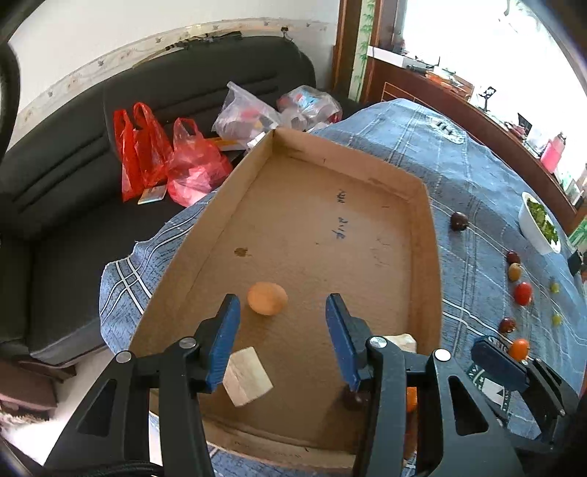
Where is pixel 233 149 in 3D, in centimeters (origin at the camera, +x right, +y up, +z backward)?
(-17.6, 32.6, -75.7)

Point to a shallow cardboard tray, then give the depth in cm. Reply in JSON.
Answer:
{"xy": [422, 228], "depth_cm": 21.6}

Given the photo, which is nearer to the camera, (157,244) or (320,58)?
(157,244)

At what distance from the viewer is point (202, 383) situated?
6.1 centimetres

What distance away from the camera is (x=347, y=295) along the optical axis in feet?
0.592

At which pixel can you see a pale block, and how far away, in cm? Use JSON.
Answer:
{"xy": [247, 376], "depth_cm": 11.5}

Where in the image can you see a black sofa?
(73, 176)

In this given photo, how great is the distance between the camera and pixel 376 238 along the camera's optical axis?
21.9 cm

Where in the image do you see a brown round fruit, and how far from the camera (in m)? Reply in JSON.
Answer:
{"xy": [267, 303], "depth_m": 0.151}

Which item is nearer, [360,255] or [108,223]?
[360,255]

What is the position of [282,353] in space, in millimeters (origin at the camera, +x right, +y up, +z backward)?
(0, -82, -150)

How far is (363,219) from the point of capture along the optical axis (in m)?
0.230

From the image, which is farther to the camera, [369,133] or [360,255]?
[369,133]

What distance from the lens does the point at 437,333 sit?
13.8 cm

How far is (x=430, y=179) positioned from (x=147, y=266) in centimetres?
38.2

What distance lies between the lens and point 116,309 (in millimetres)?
160

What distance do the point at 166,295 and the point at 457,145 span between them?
24.95 inches

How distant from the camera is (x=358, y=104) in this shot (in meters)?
1.021

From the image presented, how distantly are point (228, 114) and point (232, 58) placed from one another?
31.8 centimetres

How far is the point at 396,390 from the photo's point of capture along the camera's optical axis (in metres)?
0.050

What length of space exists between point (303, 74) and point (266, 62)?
227mm
